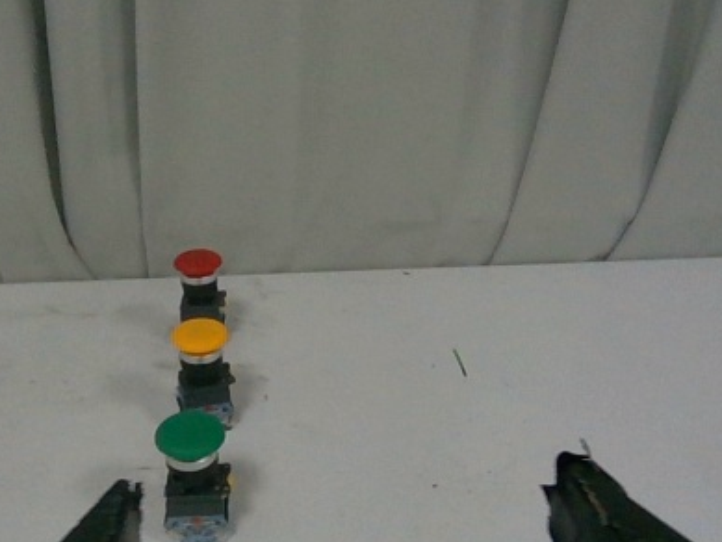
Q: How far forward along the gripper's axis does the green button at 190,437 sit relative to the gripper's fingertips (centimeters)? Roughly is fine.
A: roughly 24 cm
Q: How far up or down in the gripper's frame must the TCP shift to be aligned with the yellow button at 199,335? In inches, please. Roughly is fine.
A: down: 7 in
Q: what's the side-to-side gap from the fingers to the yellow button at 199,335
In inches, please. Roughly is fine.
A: left: 2 in
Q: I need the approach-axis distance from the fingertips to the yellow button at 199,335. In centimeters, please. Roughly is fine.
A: roughly 34 cm
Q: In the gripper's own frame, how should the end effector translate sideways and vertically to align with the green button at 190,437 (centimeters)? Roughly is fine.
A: left: 4 cm and down: 18 cm
